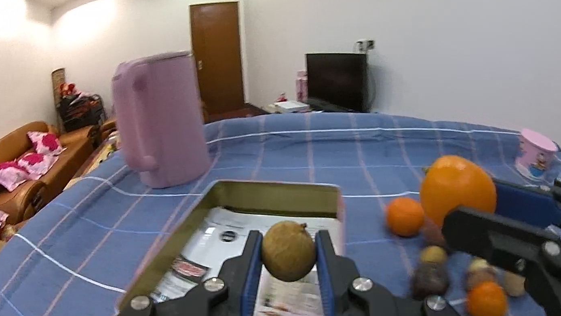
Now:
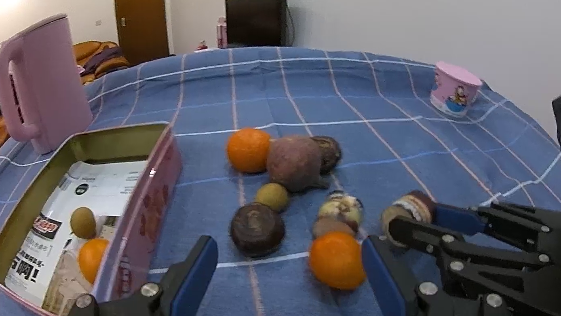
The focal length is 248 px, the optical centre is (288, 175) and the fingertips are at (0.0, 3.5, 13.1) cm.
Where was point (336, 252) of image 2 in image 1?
[490, 296]
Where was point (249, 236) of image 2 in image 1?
[432, 288]
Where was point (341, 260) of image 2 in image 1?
[494, 301]
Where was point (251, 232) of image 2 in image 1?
[433, 285]
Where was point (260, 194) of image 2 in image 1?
[426, 254]
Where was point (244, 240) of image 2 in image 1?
[429, 291]
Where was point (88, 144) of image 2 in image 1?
[231, 192]
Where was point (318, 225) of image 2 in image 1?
[471, 278]
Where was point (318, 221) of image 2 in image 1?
[470, 275]
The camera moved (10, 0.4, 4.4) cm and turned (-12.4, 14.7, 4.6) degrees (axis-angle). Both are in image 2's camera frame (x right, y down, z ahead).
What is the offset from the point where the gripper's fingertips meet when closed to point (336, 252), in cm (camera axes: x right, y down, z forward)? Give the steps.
Match in image 1: (490, 296)
Lens distortion: too large to triangulate
Depth by eye: about 14.0 cm
Right of the camera: about 2.8 cm
Down from the camera: about 4.6 cm
Offset = (right, down, depth) - fingertips = (2.8, 4.6, 14.0) - (0.0, 3.5, 13.1) = (2.8, 1.1, 0.9) cm
Between the fingers? maybe
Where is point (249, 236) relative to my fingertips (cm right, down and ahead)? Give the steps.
Match in image 1: (432, 288)
Lens distortion: too large to triangulate
Depth by eye: about 15.8 cm
Right of the camera: about -2.6 cm
Down from the camera: about 4.0 cm
Offset = (right, down, depth) - fingertips = (-2.6, 4.0, 15.8) - (0.0, 3.5, 13.1) = (-2.6, 0.5, 2.7) cm
Between the fingers? no
